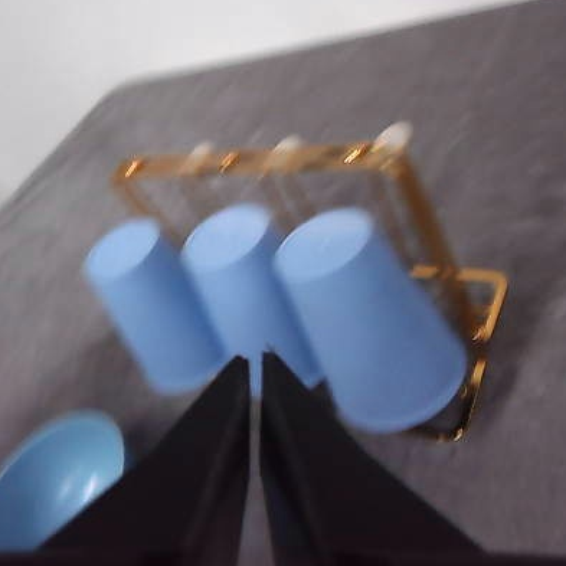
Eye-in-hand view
**What's the vertical misalignment between the gripper heading and the bowl at column 55, row 490, seen in the wrist cam (mm)?**
down by 289 millimeters

**Does the direction the gripper faces take it within 51 millimeters of the cups at column 370, row 317? Write 1 for yes and 0 for no.**
0

**Where does the bowl at column 55, row 490 sit laterally compared with the fingertips (mm)?**
left by 146 millimeters

**Suppose you drive the end effector forward by 100 millimeters. Would you still come up short of the cups at column 370, row 317? Write 1 for yes and 0 for no.**
1

